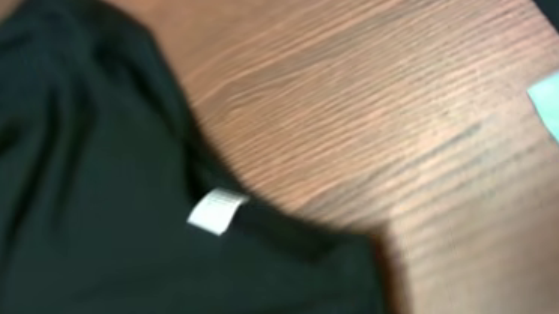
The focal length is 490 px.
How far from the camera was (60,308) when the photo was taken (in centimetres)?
43.8

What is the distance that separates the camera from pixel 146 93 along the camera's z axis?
0.386 meters

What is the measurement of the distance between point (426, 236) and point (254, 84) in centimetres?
16.0

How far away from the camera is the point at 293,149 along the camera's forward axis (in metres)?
0.341

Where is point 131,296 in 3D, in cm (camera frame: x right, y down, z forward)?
(-12.2, 11.6, 40.1)

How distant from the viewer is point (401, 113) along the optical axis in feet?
1.011

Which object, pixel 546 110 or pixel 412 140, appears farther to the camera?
pixel 412 140

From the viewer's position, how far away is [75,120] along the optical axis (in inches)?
16.51

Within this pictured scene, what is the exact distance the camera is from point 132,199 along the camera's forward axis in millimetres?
397

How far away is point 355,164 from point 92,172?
227mm

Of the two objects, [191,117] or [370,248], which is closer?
[370,248]

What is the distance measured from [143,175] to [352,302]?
19.1cm

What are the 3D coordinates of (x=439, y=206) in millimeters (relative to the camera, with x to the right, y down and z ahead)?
(99, 31, 296)

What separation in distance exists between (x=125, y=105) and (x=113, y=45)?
5.1 centimetres

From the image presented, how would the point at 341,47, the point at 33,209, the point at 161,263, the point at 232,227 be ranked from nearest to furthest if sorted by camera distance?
the point at 341,47 → the point at 232,227 → the point at 161,263 → the point at 33,209

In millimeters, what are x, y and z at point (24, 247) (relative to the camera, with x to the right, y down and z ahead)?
(-236, 84, 456)

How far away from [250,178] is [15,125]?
9.52 inches

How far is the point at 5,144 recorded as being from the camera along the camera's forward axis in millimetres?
461

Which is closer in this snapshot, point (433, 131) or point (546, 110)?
point (546, 110)

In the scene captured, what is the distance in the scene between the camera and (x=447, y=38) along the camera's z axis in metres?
0.297

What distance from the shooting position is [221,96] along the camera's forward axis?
369 mm

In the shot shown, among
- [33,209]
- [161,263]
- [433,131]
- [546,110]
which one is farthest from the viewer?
[33,209]

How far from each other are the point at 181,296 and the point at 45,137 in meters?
0.187
